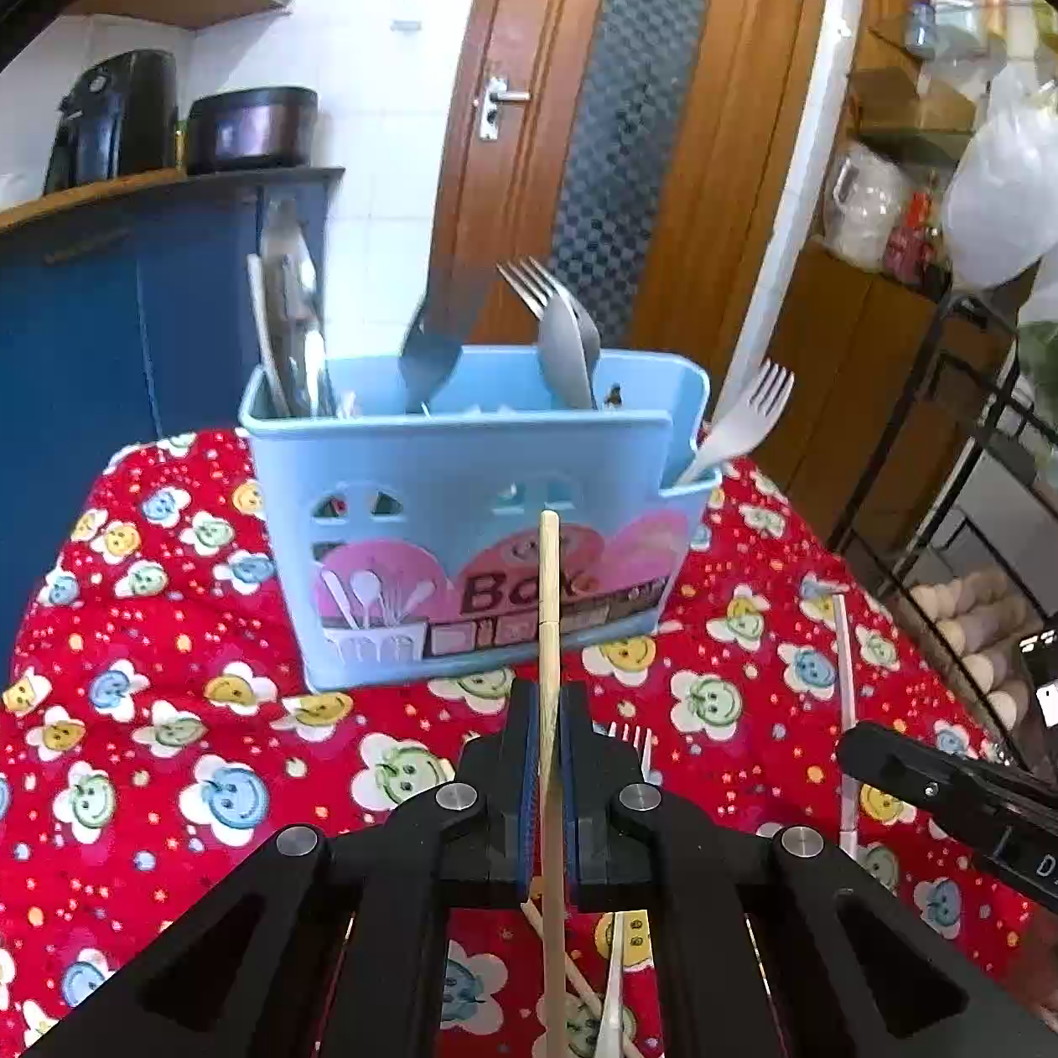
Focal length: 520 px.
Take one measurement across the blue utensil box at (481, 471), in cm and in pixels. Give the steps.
Physical size: about 14.1 cm
Edges: (469, 347), (502, 666)
Size in the image = sqrt((502 - 469)^2 + (666 - 347)^2) = 321 px
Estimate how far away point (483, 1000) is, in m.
0.130
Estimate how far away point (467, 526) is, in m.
0.176
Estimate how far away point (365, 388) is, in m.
0.190
